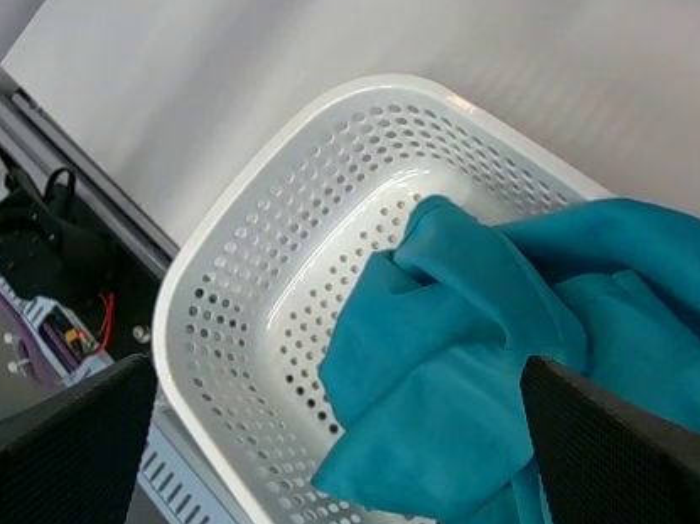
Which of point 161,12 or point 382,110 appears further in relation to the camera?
point 161,12

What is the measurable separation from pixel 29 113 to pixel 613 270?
591 millimetres

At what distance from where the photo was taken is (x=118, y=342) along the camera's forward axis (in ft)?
1.674

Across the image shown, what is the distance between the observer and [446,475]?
34.4 centimetres

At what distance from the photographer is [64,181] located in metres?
0.581

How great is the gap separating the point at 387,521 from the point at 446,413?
0.322 ft

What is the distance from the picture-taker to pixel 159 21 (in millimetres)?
608

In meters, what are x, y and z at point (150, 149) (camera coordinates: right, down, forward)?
(-0.172, -0.097, 0.571)

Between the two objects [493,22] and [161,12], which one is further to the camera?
[161,12]

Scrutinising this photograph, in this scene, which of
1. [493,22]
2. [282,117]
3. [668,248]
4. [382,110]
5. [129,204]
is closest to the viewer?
[668,248]

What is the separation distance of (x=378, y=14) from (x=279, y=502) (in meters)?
0.358

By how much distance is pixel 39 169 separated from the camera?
2.046 ft

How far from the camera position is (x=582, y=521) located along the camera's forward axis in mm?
110

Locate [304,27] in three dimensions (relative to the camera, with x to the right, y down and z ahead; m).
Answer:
(-0.036, -0.187, 0.533)

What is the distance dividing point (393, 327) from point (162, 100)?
34.2 cm

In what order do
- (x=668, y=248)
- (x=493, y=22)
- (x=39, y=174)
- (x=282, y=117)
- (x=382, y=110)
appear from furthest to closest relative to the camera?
(x=39, y=174) > (x=282, y=117) > (x=493, y=22) > (x=382, y=110) > (x=668, y=248)

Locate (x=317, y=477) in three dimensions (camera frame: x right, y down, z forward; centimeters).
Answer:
(-1.8, 11.8, 35.7)

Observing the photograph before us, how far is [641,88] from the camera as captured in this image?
0.408 metres

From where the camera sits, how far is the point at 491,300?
0.303 metres

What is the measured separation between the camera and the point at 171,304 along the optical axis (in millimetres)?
404

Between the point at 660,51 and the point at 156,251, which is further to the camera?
the point at 156,251

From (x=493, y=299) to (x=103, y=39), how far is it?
50.3cm
